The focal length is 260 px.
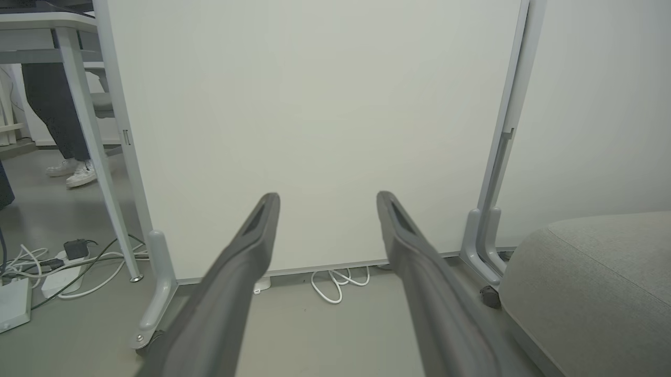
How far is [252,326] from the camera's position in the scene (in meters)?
0.700

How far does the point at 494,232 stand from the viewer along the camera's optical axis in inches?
34.86

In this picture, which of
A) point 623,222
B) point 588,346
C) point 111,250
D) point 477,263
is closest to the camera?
point 588,346

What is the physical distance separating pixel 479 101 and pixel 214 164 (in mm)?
732

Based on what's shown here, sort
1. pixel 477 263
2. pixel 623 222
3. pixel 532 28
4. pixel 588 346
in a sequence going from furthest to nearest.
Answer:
pixel 477 263 → pixel 532 28 → pixel 623 222 → pixel 588 346

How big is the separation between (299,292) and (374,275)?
261 millimetres

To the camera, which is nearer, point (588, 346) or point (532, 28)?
point (588, 346)

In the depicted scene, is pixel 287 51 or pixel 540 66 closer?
pixel 287 51

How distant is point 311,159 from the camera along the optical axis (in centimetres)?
68.5

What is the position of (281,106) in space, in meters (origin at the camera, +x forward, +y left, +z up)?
(0.623, 0.132, 0.201)

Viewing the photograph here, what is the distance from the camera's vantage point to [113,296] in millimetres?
794

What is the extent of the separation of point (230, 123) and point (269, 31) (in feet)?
0.754

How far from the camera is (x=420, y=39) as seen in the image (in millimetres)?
615

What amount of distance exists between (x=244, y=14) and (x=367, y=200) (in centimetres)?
55.2

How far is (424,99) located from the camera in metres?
0.674

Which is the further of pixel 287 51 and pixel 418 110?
pixel 418 110

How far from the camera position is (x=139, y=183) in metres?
0.637

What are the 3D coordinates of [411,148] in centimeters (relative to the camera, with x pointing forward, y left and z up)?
(72.1, -21.5, 11.5)

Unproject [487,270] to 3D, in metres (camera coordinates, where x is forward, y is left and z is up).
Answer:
(0.827, -0.490, -0.265)

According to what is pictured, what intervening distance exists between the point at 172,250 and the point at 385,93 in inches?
28.52

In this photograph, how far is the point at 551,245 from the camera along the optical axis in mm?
522

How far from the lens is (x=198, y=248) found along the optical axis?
0.730 meters

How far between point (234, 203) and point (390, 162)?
446 millimetres
